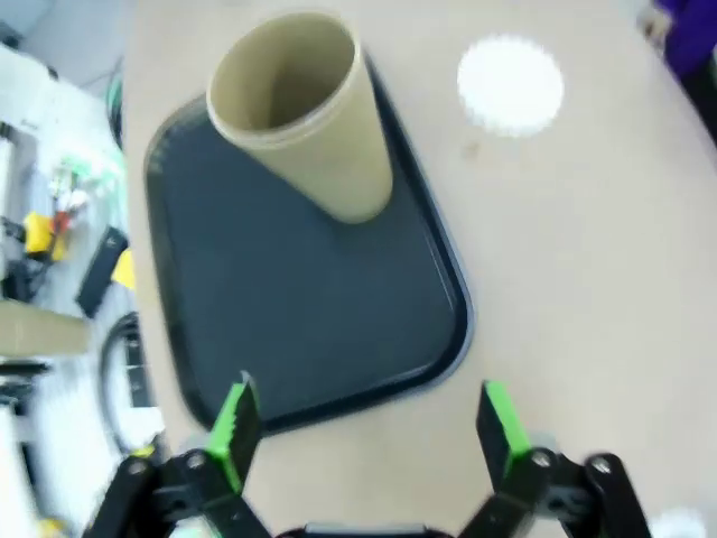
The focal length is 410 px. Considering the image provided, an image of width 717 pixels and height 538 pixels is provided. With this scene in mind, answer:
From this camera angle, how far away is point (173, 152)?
1.284ft

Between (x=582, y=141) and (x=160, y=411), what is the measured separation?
0.459 m

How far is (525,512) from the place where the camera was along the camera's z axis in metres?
0.072

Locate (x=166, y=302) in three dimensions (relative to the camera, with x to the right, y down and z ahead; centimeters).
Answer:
(-19.0, 2.1, 35.8)

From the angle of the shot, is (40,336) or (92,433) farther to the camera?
(92,433)

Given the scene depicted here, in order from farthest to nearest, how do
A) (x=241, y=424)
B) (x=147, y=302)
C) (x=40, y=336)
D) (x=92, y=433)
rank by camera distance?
(x=92, y=433)
(x=40, y=336)
(x=147, y=302)
(x=241, y=424)

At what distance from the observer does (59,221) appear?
0.581m

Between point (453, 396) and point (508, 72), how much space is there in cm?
28.4

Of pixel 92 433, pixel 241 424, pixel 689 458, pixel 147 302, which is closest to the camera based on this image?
pixel 241 424

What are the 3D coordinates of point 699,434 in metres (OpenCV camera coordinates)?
(0.277, 0.128, 0.236)

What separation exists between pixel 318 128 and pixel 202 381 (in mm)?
258

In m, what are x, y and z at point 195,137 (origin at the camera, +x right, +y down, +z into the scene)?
(-0.178, -0.150, 0.386)

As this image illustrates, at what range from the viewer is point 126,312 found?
553mm

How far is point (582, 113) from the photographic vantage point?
0.983 ft

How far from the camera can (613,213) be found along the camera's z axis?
284 mm

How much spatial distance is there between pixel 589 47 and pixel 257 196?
1.147 ft

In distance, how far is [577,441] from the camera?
0.266 m

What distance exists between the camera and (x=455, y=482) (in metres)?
0.283

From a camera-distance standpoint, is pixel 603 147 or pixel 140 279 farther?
pixel 140 279

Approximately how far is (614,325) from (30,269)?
908 mm

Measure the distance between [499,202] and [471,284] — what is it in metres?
0.070

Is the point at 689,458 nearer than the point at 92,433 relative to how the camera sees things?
Yes

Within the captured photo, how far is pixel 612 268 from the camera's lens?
27.9 centimetres
